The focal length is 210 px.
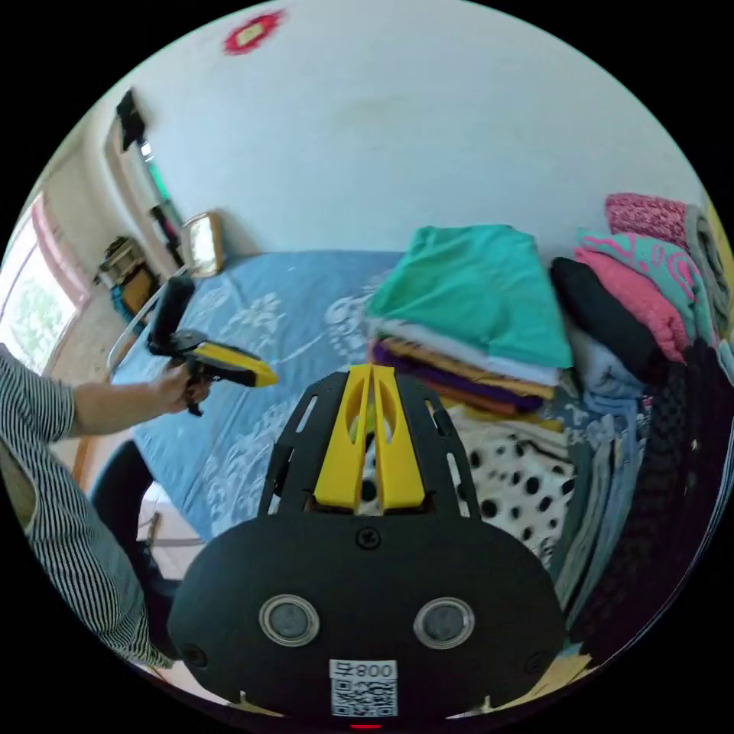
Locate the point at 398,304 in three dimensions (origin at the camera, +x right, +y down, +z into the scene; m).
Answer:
(0.050, -0.113, 0.340)

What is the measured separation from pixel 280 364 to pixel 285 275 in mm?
471

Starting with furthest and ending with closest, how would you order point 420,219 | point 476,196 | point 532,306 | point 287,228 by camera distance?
point 287,228
point 420,219
point 476,196
point 532,306

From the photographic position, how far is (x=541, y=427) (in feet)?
1.17

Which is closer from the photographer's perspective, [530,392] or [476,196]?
[530,392]

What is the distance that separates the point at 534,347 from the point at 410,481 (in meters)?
0.36

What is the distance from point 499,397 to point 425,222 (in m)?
0.65

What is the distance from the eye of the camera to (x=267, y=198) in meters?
0.71

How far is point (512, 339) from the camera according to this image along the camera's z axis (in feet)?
1.01

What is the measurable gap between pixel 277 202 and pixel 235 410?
2.923ft

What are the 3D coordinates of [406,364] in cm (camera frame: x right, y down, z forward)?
(7.1, -1.7, 39.8)

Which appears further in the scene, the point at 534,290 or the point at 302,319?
the point at 302,319

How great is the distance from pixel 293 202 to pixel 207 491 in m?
1.07

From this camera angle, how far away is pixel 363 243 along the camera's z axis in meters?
0.80

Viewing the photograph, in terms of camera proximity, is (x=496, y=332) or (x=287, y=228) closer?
(x=496, y=332)

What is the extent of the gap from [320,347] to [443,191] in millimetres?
649

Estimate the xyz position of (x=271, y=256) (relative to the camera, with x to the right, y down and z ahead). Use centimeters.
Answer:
(-50.0, -60.1, 94.5)

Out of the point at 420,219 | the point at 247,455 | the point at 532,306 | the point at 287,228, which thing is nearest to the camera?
the point at 532,306

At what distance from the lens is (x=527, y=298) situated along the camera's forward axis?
0.33 metres

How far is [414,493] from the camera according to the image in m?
0.06

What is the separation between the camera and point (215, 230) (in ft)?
2.83

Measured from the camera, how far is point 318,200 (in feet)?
2.24

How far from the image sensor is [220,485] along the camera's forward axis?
389 millimetres
